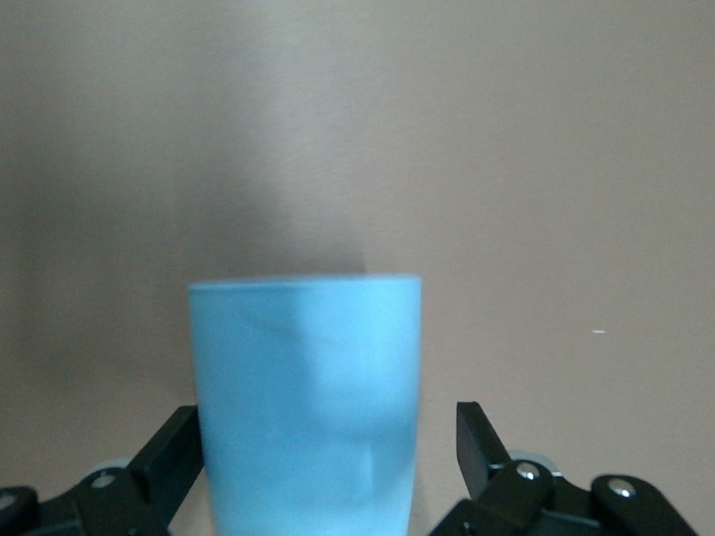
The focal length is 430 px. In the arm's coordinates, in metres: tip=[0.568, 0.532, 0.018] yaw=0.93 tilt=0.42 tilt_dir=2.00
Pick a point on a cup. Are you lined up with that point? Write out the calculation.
Cup: pixel (307, 390)
Going straight down, the gripper lands at: (331, 427)
Error right in the picture ≈ -0.014 m
Error up in the picture ≈ 0.015 m
Picture right, in the arm's axes = (cos(yaw), sin(yaw)) = (cos(0.93), sin(0.93)) = (0.598, 0.802)
Picture up, in the arm's axes = (-sin(yaw), cos(yaw)) = (-0.802, 0.598)
Move = error right × picture right + error up × picture up = -0.014 × (0.598, 0.802) + 0.015 × (-0.802, 0.598) = (-0.020, -0.002) m
Goal = tip + move = (0.568, 0.532) + (-0.020, -0.002) = (0.548, 0.530) m
Length of the move = √((-0.020)² + (-0.002)²) = 0.02010 m
Lined up (within 0.02 m)? 0.02010 ≥ 0.02, so no
